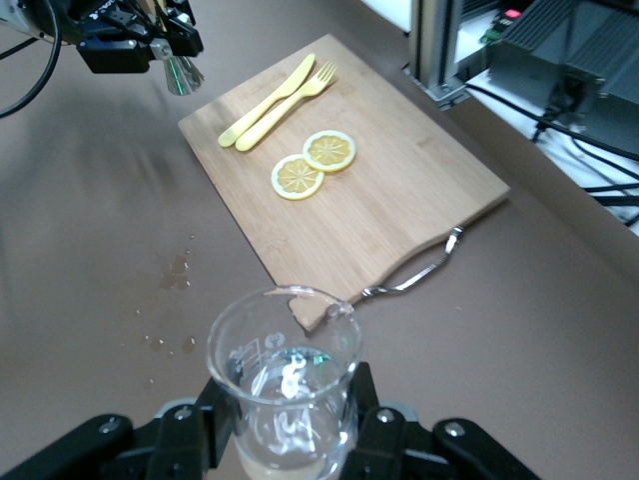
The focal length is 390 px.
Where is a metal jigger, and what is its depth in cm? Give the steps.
Location: (185, 79)
Endpoints: (166, 78), (199, 71)
Span in pixels = √((199 - 166)² + (78 - 71)²) = 34 px
Actual span ≈ 3.6 cm
Distance = focal length × actual span / span in pixels = 390 × 3.6 / 34 = 41.3 cm
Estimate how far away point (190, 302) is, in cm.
39.4
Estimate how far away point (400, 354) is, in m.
0.334
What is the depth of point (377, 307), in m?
0.356
